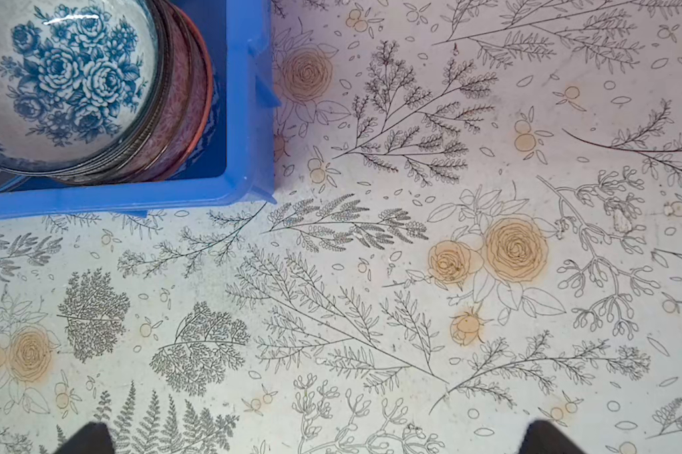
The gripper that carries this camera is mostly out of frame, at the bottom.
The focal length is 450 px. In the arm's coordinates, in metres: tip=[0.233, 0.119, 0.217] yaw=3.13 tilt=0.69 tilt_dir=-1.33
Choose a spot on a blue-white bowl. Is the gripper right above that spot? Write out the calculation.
Blue-white bowl: at (37, 53)
Spot straight below the gripper: (377, 340)
Error right in the picture: about -0.186 m
Error up in the picture: about 0.161 m
Picture right, in the arm's axes = (cos(yaw), sin(yaw)) = (cos(3.13), sin(3.13)) = (-1.000, 0.012)
Picture up, in the arm's axes = (-sin(yaw), cos(yaw)) = (-0.012, -1.000)
Move = error right * picture right + error up * picture up = -0.186 * (-1.000, 0.012) + 0.161 * (-0.012, -1.000) = (0.184, -0.163) m
Goal = tip + move = (0.233, 0.119) + (0.184, -0.163) = (0.417, -0.044) m
Distance to move = sqrt(0.184^2 + (-0.163)^2) = 0.246 m
Lined up (within 0.02 m)? 0.246 >= 0.02, so no
